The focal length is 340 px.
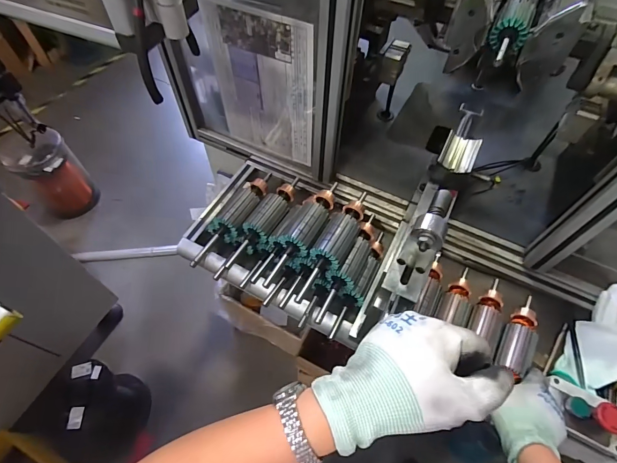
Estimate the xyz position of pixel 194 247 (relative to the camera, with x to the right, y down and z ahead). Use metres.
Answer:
(-0.226, 0.032, 0.676)

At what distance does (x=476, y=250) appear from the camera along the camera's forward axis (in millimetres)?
668

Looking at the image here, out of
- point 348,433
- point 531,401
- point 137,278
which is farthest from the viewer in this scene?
point 137,278

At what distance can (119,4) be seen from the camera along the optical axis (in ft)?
1.143

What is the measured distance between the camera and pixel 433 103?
0.961 meters

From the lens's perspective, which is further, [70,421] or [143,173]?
[143,173]

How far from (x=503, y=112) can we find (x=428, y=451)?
1.103m

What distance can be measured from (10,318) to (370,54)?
87.1 cm

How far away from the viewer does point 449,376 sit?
24.0 cm

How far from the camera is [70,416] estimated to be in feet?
3.214

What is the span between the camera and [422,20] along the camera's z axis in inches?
23.82

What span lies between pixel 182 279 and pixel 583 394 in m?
1.272

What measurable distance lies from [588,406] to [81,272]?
1351 mm

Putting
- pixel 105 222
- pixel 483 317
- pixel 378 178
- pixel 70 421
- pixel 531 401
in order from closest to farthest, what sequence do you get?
1. pixel 531 401
2. pixel 483 317
3. pixel 378 178
4. pixel 70 421
5. pixel 105 222

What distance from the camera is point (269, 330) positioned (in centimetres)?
121.1

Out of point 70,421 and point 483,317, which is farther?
point 70,421

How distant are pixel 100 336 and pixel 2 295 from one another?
54.0cm

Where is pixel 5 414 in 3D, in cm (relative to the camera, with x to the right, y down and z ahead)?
(-92.9, 55.9, 102.8)

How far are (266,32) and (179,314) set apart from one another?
115.5 centimetres

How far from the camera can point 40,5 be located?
38.9 centimetres

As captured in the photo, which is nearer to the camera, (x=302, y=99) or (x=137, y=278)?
(x=302, y=99)

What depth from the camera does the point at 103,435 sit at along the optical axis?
1.039m

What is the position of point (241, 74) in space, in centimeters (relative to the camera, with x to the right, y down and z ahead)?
(-12.5, -29.3, 64.3)
